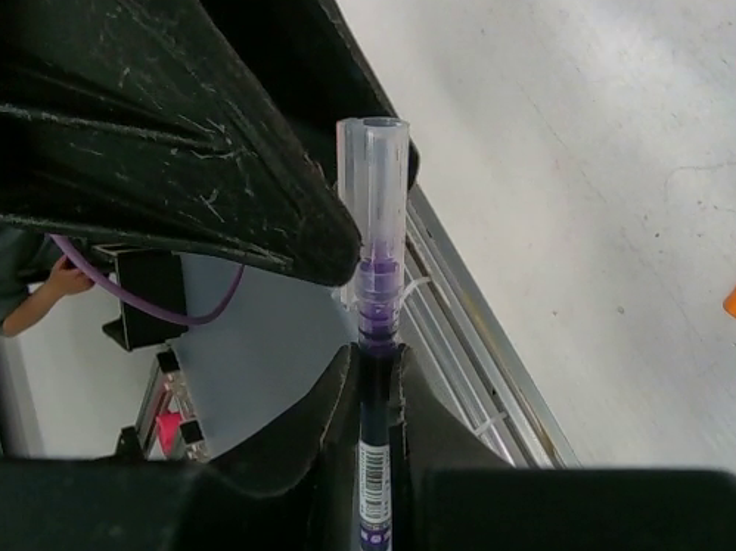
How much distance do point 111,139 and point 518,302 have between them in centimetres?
23.8

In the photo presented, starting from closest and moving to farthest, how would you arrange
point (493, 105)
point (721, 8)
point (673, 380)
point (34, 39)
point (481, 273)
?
point (34, 39)
point (721, 8)
point (673, 380)
point (493, 105)
point (481, 273)

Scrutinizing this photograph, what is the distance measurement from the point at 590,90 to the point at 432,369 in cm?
19.9

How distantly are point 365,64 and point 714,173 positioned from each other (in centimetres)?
15.5

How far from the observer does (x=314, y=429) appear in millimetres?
92

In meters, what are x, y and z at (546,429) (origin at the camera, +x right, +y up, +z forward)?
(0.097, -0.084, 0.305)

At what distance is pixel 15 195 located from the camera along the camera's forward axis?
0.12 meters

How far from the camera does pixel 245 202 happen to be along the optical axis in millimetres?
114

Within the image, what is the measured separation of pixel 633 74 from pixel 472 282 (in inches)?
5.56

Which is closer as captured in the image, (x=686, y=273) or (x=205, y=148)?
(x=205, y=148)

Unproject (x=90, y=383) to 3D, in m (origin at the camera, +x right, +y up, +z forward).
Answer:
(-0.841, -0.331, 1.793)

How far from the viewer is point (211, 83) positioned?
0.10 metres

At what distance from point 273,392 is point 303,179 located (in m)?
0.50

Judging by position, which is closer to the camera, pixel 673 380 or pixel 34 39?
pixel 34 39

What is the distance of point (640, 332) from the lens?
0.824ft

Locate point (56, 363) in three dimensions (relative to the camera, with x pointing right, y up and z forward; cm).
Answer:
(-101.0, -28.7, 192.4)

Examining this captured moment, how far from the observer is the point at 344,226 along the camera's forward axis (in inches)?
4.52

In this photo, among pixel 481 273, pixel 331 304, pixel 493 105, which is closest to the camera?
pixel 493 105

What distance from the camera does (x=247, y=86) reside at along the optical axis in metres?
0.10

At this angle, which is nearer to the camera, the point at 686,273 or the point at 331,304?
the point at 686,273

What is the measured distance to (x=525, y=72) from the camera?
11.28 inches

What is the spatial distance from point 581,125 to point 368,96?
0.16 metres

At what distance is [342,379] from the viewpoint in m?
0.12
